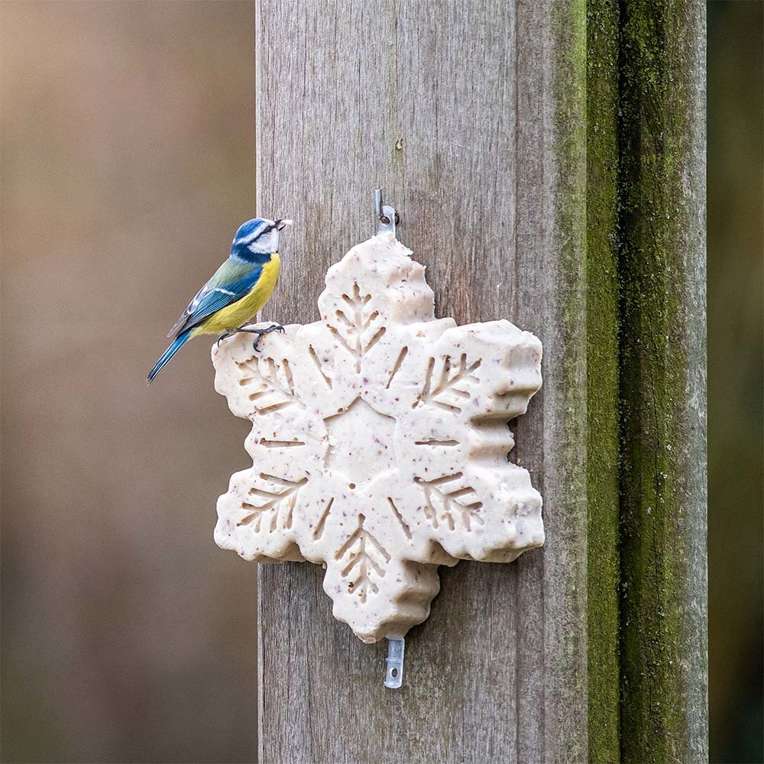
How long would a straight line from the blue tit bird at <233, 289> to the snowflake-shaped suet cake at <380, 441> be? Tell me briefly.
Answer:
Just about 137 mm.
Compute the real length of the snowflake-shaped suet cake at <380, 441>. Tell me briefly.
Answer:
Around 195 mm, longest side.
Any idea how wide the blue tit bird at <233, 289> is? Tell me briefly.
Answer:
The blue tit bird at <233, 289>: about 46 mm.
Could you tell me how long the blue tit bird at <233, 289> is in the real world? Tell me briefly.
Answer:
Roughly 113 mm at its longest.
